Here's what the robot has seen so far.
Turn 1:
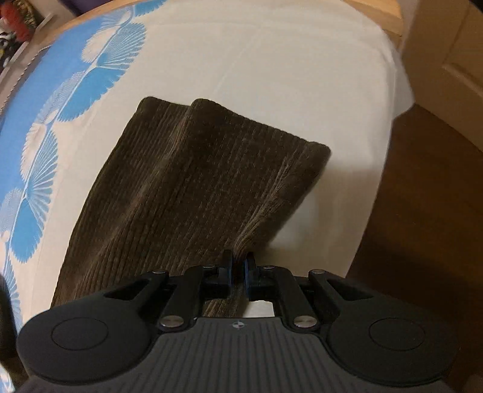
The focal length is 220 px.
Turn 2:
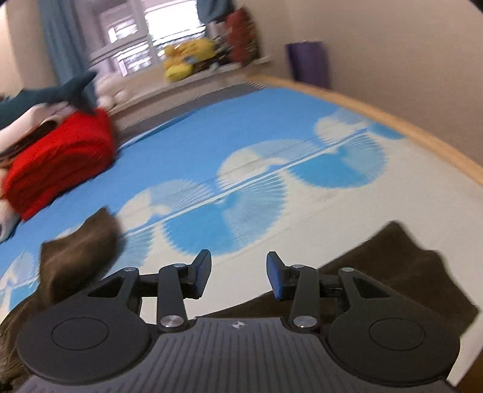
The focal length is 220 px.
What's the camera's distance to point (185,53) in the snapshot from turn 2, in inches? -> That's 43.9 inches.
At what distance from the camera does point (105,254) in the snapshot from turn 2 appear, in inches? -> About 15.3 inches.
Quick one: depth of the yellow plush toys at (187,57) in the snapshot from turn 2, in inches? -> 43.9 inches from the camera.
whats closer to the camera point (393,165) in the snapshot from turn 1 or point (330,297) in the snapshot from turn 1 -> Point (330,297) in the snapshot from turn 1 sits closer.
